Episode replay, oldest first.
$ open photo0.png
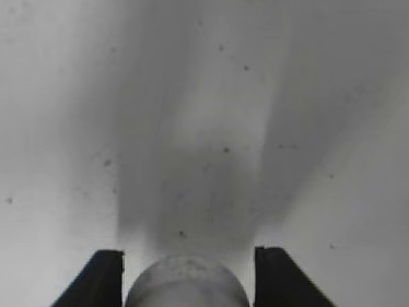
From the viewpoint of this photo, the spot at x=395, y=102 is 0.124 m away.
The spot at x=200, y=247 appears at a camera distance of 0.134 m.
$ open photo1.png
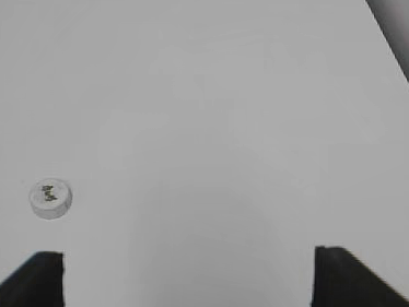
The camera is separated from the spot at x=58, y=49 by 0.508 m.
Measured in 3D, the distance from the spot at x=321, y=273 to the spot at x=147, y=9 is 0.482 m.
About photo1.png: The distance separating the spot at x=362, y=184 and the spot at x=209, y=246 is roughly 0.137 m.
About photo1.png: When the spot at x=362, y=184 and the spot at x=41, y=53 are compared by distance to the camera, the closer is the spot at x=362, y=184.
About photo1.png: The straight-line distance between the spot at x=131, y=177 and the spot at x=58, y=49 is 0.164 m.
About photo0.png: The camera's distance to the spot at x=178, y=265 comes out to 0.110 m.
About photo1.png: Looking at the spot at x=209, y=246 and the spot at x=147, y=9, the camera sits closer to the spot at x=209, y=246.
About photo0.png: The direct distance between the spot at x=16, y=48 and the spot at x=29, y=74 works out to 0.006 m.
